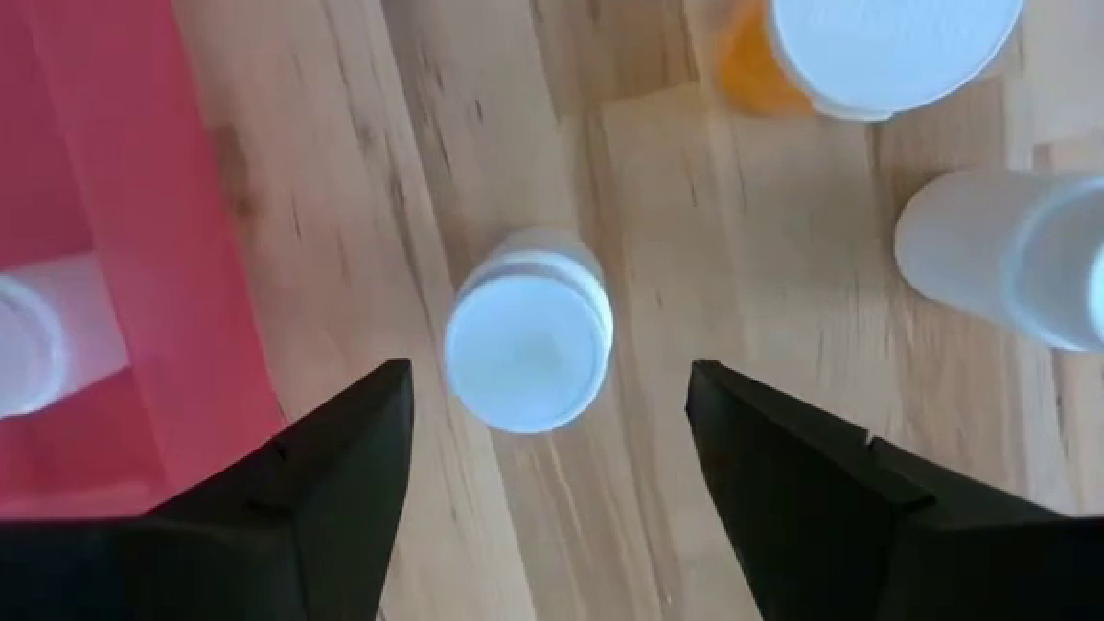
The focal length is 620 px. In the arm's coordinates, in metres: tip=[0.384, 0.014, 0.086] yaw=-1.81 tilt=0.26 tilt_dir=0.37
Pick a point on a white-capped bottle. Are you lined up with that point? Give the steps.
White-capped bottle: pixel (529, 338)
Spot straight below the gripper: (569, 349)
Offset right in the image ≈ -0.008 m
Offset up in the image ≈ 0.002 m
Image right, in the arm's axes = (cos(yaw), sin(yaw)) = (cos(-1.81), sin(-1.81)) = (-0.237, -0.972)
Image up, in the arm's axes = (-sin(yaw), cos(yaw)) = (0.972, -0.237)
Move = offset right × image right + offset up × image up = -0.008 × (-0.237, -0.972) + 0.002 × (0.972, -0.237) = (0.004, 0.007) m
New position = tip + move = (0.384, 0.014) + (0.004, 0.007) = (0.388, 0.021) m
Length of the move = √(0.004² + 0.007²) = 0.008 m
Lined up (within 0.02 m)? 0.008 < 0.02, so yes
